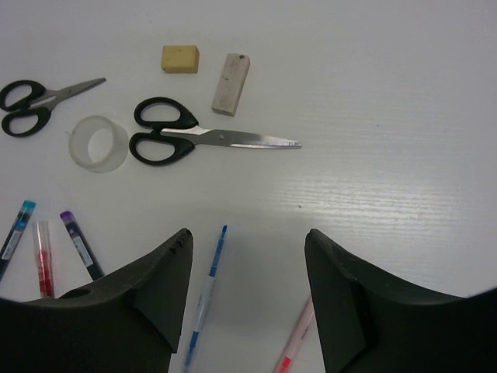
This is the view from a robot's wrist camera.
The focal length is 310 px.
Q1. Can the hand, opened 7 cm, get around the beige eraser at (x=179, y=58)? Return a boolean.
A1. true

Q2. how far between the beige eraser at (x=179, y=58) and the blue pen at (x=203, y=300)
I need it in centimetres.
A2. approx. 21.8 cm

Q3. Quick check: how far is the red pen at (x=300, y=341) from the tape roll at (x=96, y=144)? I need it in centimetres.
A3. approx. 25.9 cm

